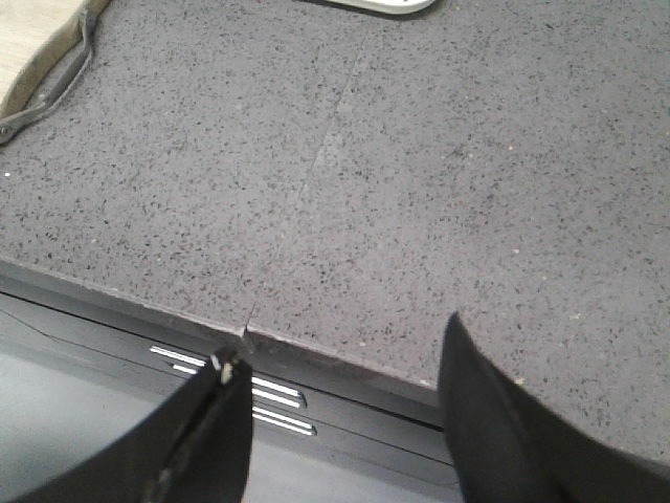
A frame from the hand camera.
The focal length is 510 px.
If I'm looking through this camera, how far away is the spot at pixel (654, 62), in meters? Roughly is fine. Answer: 0.35
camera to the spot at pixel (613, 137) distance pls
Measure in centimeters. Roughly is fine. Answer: 32
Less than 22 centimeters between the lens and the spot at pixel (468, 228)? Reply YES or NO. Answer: NO.
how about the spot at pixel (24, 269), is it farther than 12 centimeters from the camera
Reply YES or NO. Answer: YES.
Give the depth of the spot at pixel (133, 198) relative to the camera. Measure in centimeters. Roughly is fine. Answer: 31
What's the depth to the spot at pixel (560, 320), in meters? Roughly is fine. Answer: 0.27
